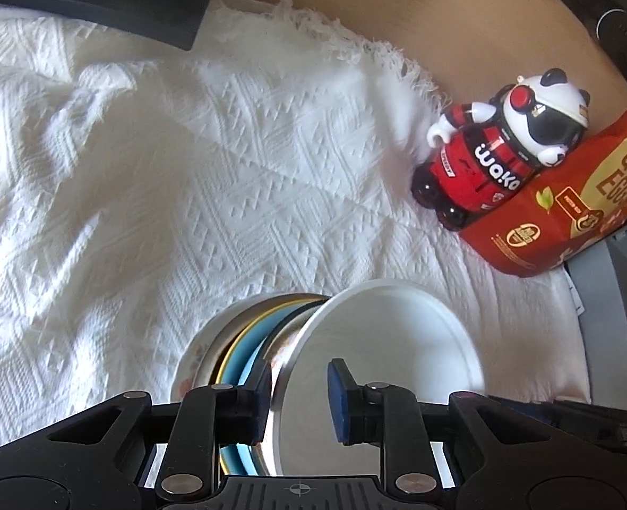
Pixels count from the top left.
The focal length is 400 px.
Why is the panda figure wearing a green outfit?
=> The panda figure's outfit is not green; it is mainly red with some black.
What depth does the camera see the red snack pouch near x=605, y=187 at, in centimetres?
=> 35
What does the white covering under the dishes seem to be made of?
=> It seems to be made of woven fabric with a frayed edge.
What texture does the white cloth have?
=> The white cloth has a raised, woven-in geometric texture with some wrinkles.
